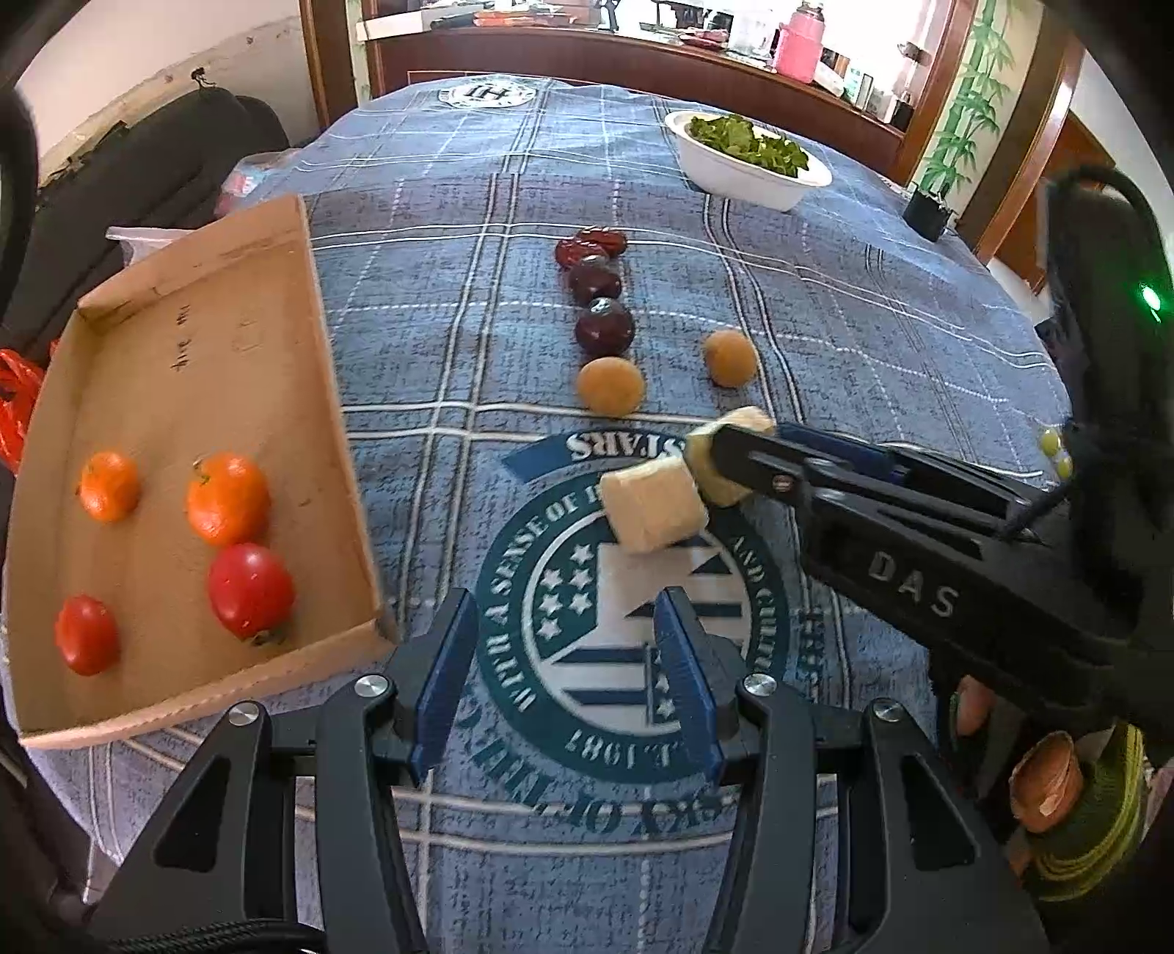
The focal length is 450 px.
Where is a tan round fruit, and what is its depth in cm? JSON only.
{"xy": [609, 385], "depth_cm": 18.1}
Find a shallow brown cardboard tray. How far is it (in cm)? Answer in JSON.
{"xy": [202, 352], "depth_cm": 19.1}
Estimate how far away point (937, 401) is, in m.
0.224
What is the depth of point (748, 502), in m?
0.179
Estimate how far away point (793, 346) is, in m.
0.228
